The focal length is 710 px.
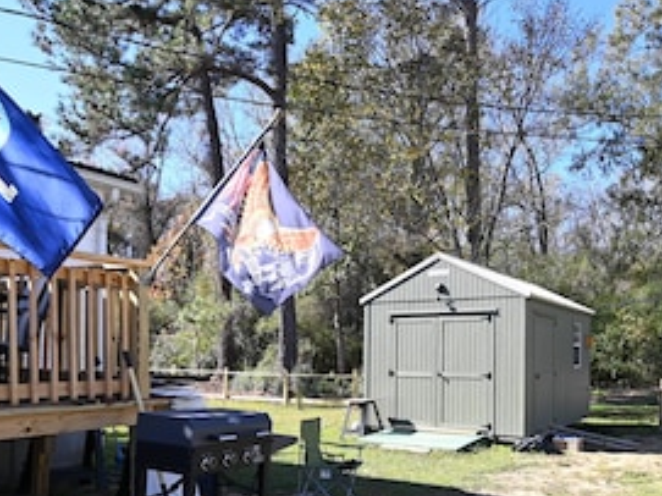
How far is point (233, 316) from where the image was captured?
21811 mm

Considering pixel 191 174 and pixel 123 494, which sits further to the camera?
pixel 191 174

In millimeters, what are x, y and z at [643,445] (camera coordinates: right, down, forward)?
(5000, 3149, 10626)

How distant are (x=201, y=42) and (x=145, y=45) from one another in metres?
1.38

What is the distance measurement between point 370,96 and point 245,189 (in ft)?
45.4

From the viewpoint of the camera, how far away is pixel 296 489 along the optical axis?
22.4 feet

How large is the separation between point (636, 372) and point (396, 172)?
10.4m

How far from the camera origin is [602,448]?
10.5 m

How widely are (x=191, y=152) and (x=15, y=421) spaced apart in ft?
79.1

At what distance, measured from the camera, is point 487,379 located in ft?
34.8

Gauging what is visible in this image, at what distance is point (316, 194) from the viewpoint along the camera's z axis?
20063mm

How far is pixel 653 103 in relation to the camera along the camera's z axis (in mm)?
25180

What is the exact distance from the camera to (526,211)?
2706 centimetres

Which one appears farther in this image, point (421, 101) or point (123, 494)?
point (421, 101)

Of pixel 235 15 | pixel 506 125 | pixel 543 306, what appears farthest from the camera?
pixel 506 125

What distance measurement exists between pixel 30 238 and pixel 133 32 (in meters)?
16.8

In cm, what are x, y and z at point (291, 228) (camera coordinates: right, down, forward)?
(-32, -14, 636)

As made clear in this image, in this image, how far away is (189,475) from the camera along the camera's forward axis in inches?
160

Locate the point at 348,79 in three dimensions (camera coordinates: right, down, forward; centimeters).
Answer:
(52, -428, 1937)

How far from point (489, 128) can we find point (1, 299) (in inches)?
776

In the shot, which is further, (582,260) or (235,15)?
(582,260)

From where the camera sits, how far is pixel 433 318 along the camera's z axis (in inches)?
451

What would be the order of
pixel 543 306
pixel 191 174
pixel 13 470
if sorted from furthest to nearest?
1. pixel 191 174
2. pixel 543 306
3. pixel 13 470
